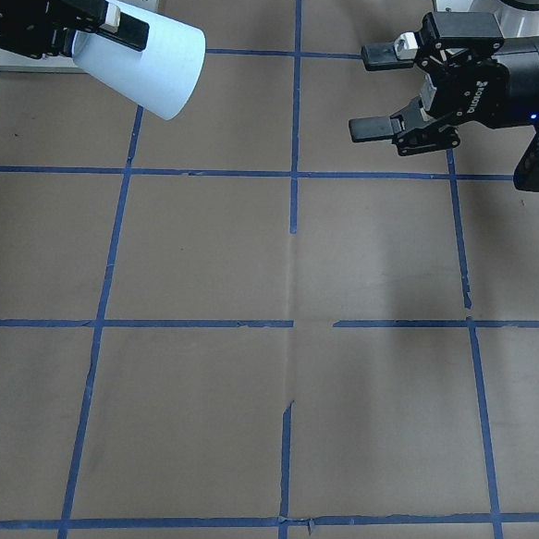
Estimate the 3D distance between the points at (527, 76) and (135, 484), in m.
0.616
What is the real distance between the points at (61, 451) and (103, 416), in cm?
5.8
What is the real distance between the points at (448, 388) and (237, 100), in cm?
55.5
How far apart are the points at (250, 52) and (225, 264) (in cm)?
40.1
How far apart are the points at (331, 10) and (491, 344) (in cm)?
65.4
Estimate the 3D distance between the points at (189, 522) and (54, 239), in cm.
42.8
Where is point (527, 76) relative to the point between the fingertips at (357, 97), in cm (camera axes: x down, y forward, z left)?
-1.4, -1.3, -13.7
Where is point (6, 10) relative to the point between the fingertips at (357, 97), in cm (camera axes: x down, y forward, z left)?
-4.0, -9.3, 24.2
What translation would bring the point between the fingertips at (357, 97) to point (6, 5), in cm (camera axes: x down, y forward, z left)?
-4.4, -9.2, 24.2
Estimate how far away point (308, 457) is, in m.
0.768
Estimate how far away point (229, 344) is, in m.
0.833
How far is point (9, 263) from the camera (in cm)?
87.4
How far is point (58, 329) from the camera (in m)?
0.835
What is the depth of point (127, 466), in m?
0.757
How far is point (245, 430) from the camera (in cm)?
77.7
